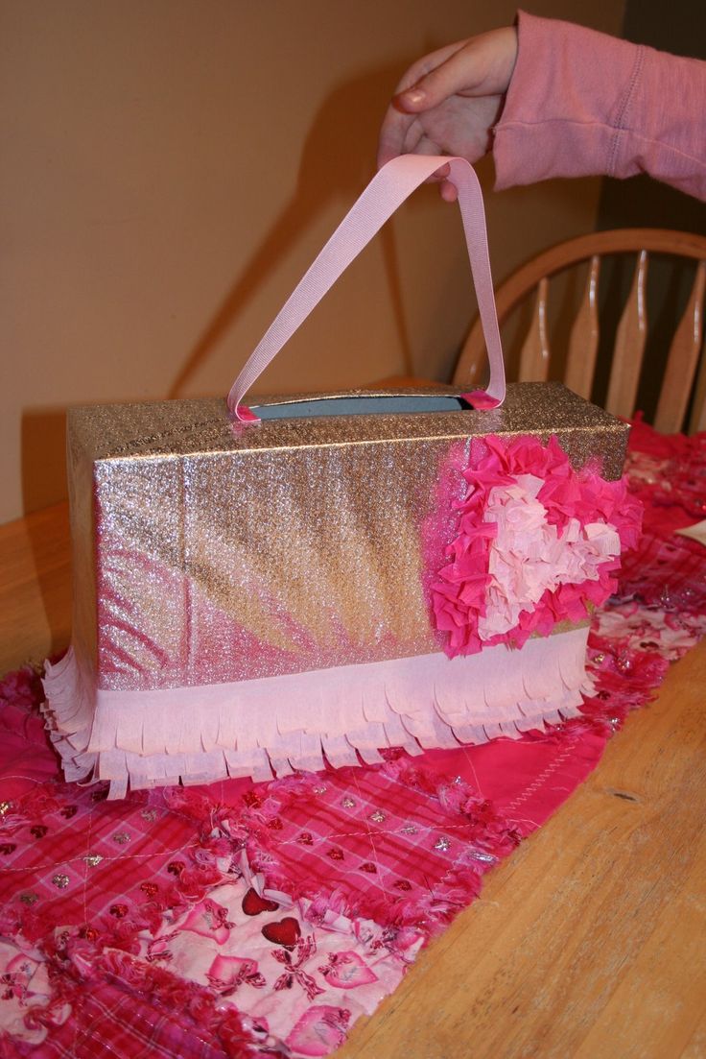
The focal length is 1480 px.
Question: how long is the thing, the white fringe strip
(A) 20.2 cm
(B) 12.7 cm
(C) 51.0 cm
(D) 32.1 cm
Answer: D

Question: how long is the thing, the decorated gift box at (331, 561)
(A) 53.7 cm
(B) 25.1 cm
(C) 36.7 cm
(D) 17.1 cm
Answer: C

Question: Estimate the tissue paper heart's real width, not how big it looks in the image.
(A) 117.0 cm
(B) 28.2 cm
(C) 13.8 cm
(D) 57.4 cm
Answer: C

Question: What's the range from the camera to the tissue paper heart?
(A) 45.6 cm
(B) 86.7 cm
Answer: B

